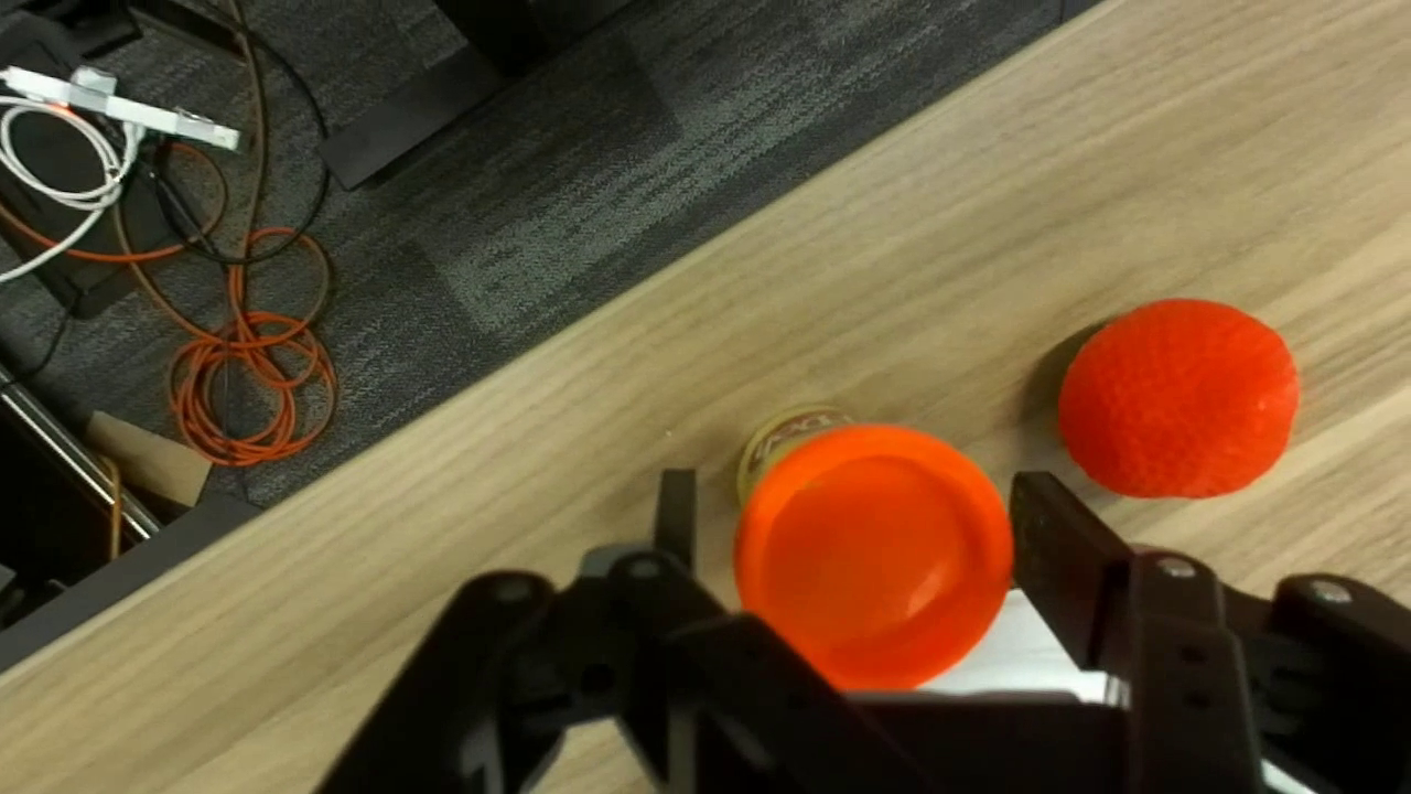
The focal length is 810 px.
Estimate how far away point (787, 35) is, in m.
1.17
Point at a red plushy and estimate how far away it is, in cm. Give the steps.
Location: (1181, 397)
Endpoints: (1176, 497), (1180, 299)
Size in pixels = √((1180 − 1176)² + (497 − 299)²) = 198 px
Real size ≈ 4.2 cm
Depth = focal length × real size ÷ size in pixels = 810 × 4.2 ÷ 198 = 17.2 cm
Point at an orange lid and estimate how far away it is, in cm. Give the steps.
Location: (870, 564)
Endpoints: (736, 541), (1012, 561)
Size in pixels = √((1012 − 736)² + (561 − 541)²) = 277 px
Real size ≈ 5.1 cm
Depth = focal length × real size ÷ size in pixels = 810 × 5.1 ÷ 277 = 14.9 cm
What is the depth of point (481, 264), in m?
1.21
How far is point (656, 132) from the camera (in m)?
1.19
